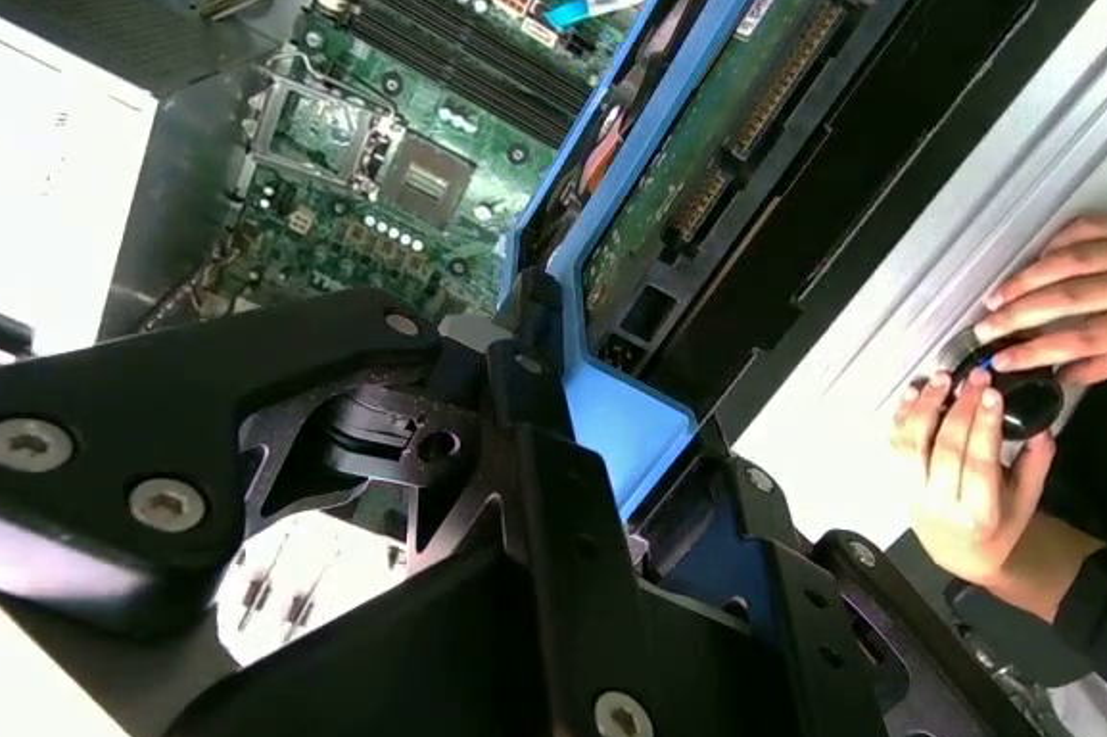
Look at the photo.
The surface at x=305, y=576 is 0 millimeters above the table.
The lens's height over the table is 438 millimeters.
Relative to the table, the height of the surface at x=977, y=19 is 318 millimeters.
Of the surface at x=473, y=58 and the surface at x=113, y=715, the surface at x=113, y=715 is higher.
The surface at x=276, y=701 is 398 millimeters above the table.
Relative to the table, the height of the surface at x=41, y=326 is 148 millimeters.
